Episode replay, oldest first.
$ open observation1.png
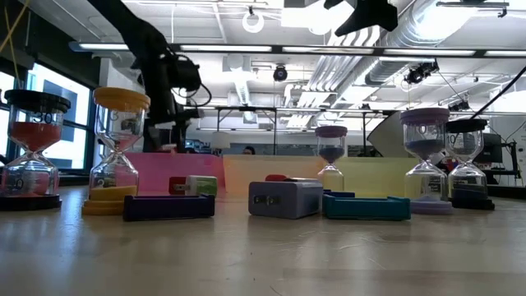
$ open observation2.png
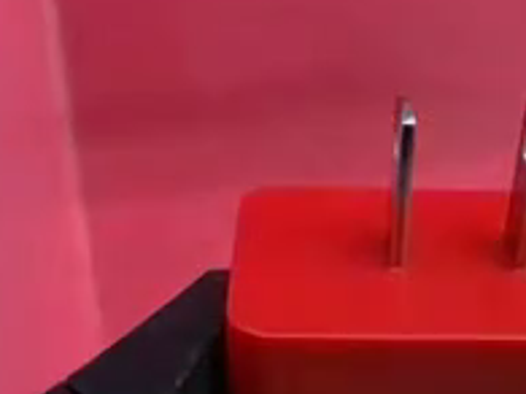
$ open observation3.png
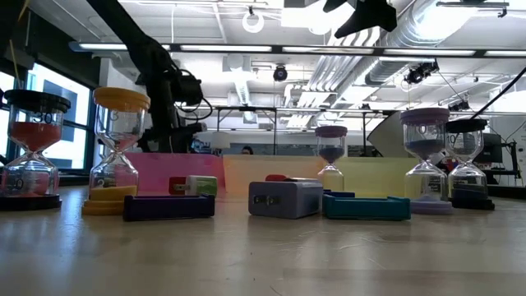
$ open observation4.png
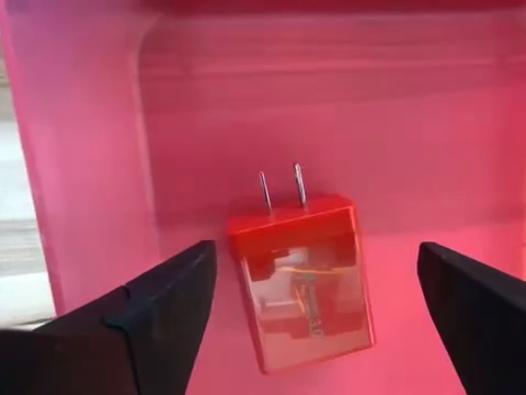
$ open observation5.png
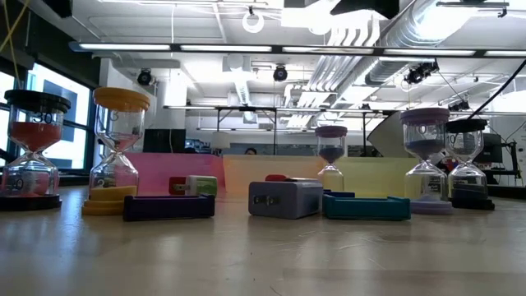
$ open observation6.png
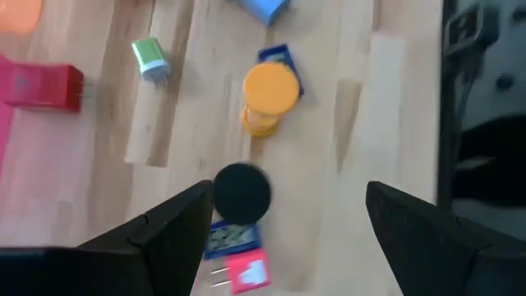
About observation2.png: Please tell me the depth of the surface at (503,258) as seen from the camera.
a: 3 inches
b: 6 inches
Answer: a
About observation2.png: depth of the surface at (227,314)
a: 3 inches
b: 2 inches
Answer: a
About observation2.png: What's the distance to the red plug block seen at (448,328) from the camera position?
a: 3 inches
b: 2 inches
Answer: a
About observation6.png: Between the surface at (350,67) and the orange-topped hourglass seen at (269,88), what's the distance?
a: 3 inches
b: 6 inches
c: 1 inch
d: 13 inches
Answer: b
